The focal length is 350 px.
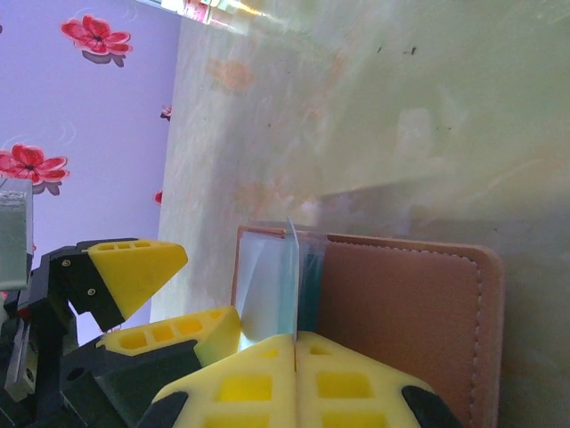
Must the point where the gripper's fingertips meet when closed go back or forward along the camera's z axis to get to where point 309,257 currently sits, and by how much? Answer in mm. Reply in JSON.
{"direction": "forward", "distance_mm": 24}

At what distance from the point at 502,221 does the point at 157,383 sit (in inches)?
5.32

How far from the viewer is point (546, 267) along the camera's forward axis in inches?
2.56

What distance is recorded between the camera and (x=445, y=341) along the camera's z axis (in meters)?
0.073

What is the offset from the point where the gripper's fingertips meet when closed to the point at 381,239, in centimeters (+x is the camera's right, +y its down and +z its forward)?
(2.4, -3.0, 0.1)

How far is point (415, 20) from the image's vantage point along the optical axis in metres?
0.103

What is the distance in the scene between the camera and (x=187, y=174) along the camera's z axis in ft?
1.364

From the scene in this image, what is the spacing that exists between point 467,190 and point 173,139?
1.800 ft

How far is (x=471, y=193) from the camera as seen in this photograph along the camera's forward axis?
81 millimetres

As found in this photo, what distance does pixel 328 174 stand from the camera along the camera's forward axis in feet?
0.450

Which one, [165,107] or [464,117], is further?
[165,107]

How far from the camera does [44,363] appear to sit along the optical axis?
16.1cm

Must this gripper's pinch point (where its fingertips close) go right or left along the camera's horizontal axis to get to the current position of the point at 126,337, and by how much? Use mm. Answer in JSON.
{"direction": "left", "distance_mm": 70}

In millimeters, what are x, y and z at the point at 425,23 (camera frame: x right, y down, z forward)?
(40, -55, 99)

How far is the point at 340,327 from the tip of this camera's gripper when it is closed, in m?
0.018

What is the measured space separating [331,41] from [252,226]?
9.7 cm

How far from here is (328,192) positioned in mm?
136

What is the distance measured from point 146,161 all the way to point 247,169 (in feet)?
1.782

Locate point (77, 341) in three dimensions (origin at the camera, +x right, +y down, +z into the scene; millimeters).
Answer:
(-117, 70, 190)

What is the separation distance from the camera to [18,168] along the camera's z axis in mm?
598

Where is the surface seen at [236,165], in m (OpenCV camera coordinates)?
(-0.036, -0.035, 0.247)

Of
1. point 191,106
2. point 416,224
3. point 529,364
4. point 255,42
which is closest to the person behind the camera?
point 529,364

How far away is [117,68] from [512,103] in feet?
2.502

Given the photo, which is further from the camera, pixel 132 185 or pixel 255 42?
pixel 132 185

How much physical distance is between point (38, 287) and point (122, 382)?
9.1 centimetres

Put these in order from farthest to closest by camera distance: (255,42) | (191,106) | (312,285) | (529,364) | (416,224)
(191,106) → (255,42) → (312,285) → (416,224) → (529,364)

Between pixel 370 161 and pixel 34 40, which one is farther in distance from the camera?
pixel 34 40
